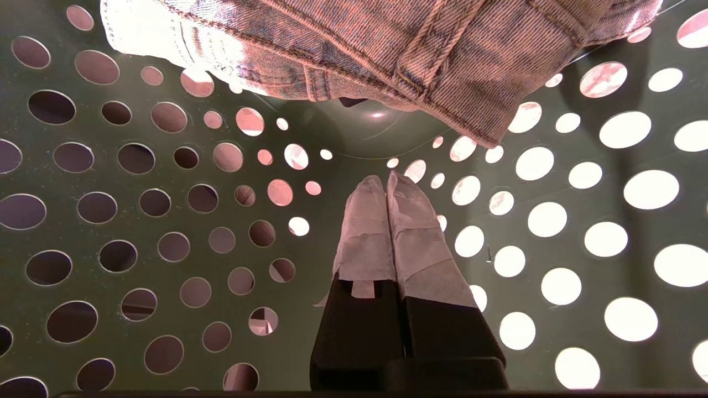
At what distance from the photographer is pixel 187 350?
0.167m

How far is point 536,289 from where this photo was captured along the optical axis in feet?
0.469

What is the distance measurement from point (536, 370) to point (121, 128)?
212mm

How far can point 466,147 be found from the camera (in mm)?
205

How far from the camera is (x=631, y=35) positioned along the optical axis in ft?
0.515

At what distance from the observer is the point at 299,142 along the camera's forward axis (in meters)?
0.248

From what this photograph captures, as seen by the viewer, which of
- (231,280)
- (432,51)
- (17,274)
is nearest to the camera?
(432,51)

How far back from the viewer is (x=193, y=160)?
19.6cm

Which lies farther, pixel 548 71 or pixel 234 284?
pixel 234 284

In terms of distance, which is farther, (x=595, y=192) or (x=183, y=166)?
(x=183, y=166)

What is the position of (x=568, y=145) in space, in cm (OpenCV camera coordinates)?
(9.6, -2.5, 15.9)

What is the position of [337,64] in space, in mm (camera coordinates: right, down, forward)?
(-7, -52, 138)

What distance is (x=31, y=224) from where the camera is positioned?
0.143m

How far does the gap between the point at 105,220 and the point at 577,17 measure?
7.59 inches

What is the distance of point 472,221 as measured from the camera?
180 mm

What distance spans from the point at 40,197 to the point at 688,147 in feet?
0.824

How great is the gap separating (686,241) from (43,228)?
0.238 metres
